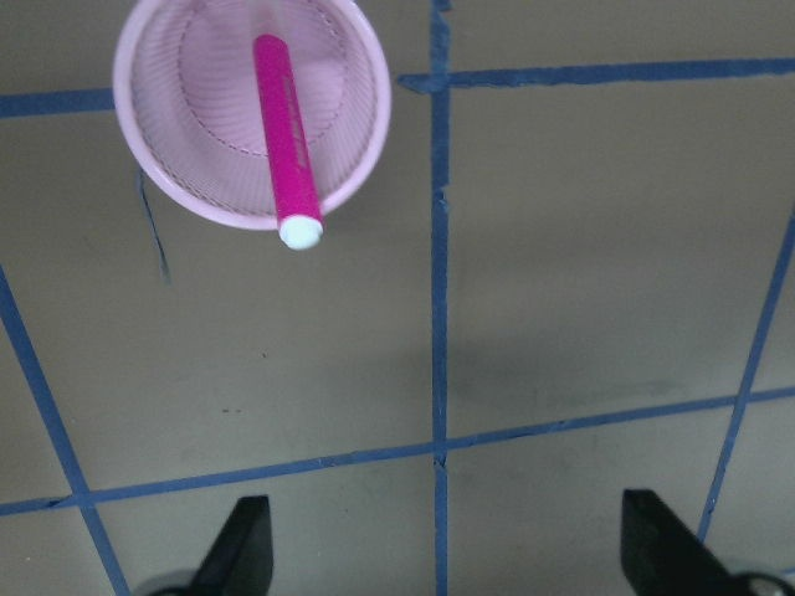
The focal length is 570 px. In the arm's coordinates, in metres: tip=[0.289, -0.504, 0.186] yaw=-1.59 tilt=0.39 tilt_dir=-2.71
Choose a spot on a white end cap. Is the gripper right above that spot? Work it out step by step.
White end cap: at (299, 230)
Where the gripper would land: (361, 260)
Gap right in the picture ~ -0.032 m
Gap up in the picture ~ 0.060 m
Picture right, in the arm's axes = (cos(yaw), sin(yaw)) = (cos(-1.59), sin(-1.59)) = (-0.019, -1.000)
Picture up, in the arm's axes = (-sin(yaw), cos(yaw)) = (1.000, -0.019)
Move = gap right * picture right + gap up * picture up = -0.032 * (-0.019, -1.000) + 0.060 * (1.000, -0.019) = (0.061, 0.031) m
Target = tip + move = (0.289, -0.504) + (0.061, 0.031) = (0.350, -0.473) m
Length of the move = sqrt(0.061**2 + 0.031**2) = 0.068 m
Lined up (within 0.02 m)? 0.068 >= 0.02, so no
